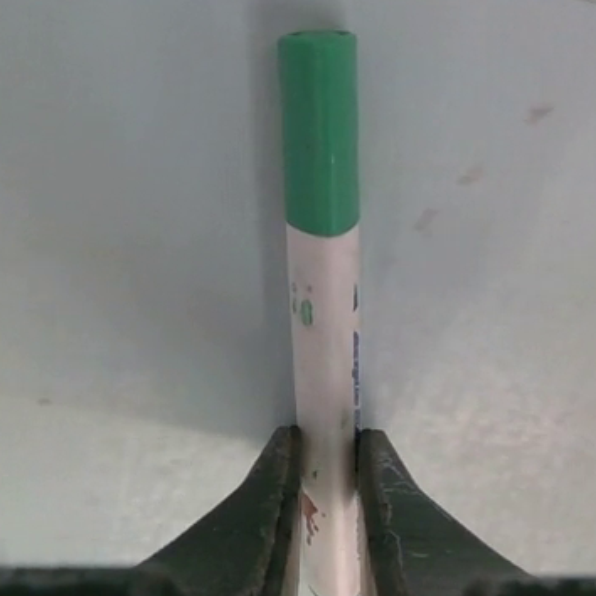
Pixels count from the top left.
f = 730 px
Input: Width of the green cap seen at (315, 53) please. (Unit: millimetres)
Output: 12 millimeters
Input: Check the length of the green cap seen at (315, 53).
a) 31 millimeters b) 7 millimeters c) 14 millimeters d) 3 millimeters
Output: a) 31 millimeters
